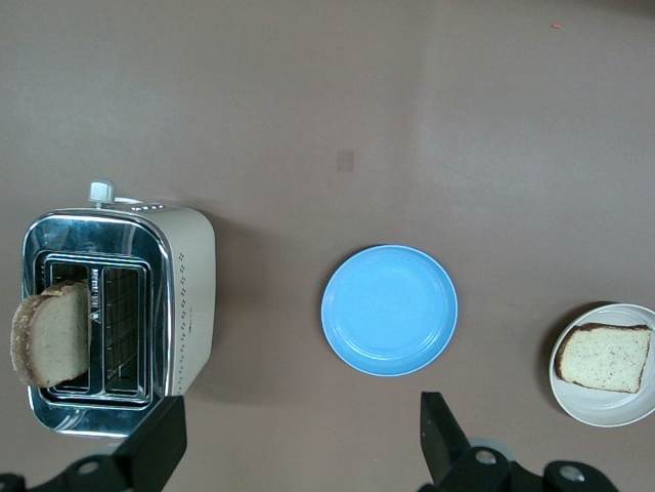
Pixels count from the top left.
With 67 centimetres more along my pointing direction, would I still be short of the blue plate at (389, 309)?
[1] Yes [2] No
2
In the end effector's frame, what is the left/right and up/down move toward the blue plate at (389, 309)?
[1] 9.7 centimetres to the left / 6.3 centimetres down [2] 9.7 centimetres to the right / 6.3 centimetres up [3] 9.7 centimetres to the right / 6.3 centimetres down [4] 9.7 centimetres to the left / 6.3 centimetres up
3
